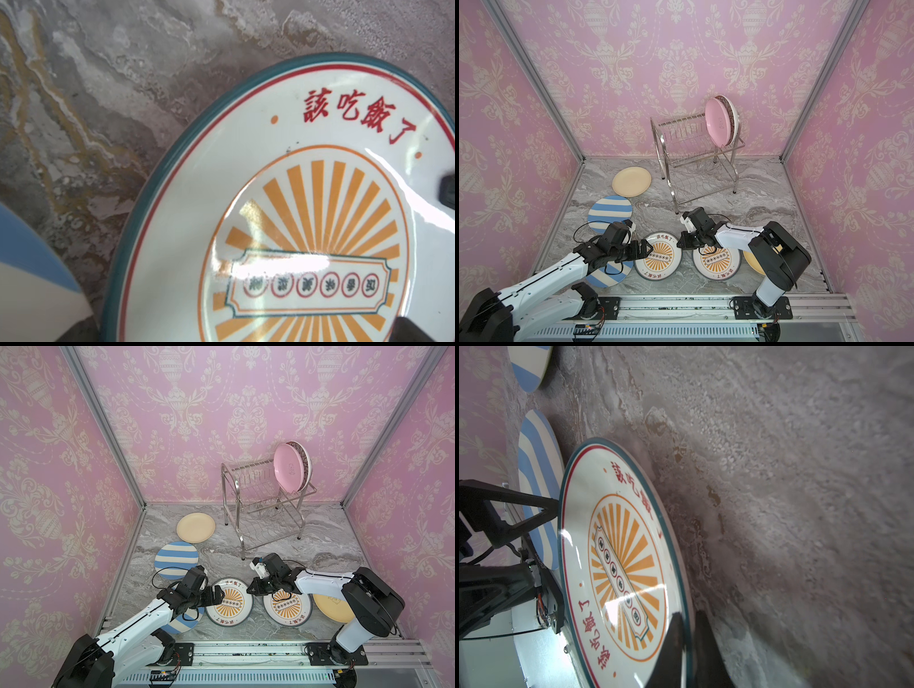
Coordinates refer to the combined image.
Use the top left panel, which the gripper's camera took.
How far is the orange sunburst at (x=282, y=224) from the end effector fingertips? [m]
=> About 0.055 m
